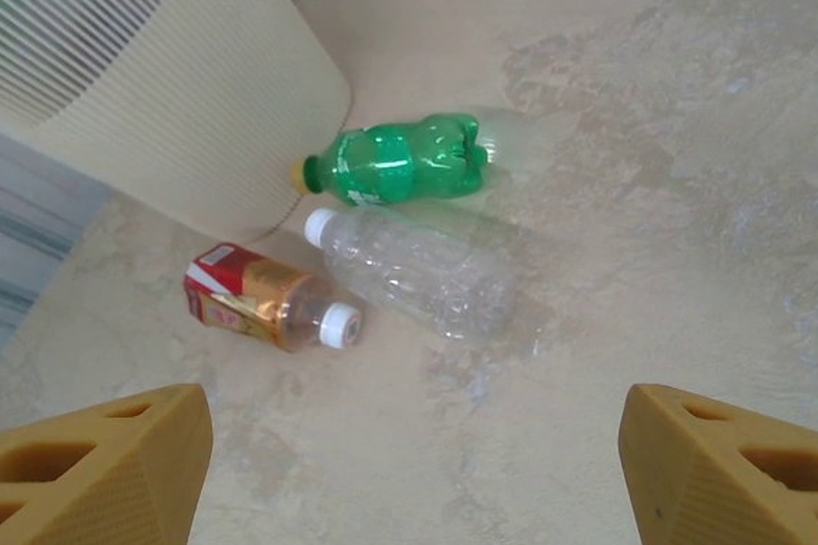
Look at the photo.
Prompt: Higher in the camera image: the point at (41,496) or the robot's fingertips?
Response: the robot's fingertips

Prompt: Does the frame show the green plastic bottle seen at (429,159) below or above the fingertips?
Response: above

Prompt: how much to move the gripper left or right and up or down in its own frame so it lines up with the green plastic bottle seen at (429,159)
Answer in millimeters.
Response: 8 millimeters to the right; 73 millimeters down

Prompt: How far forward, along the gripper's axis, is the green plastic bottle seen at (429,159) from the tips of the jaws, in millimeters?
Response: about 299 millimeters

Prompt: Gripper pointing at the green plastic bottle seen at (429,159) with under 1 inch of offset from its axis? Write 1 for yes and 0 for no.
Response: 0

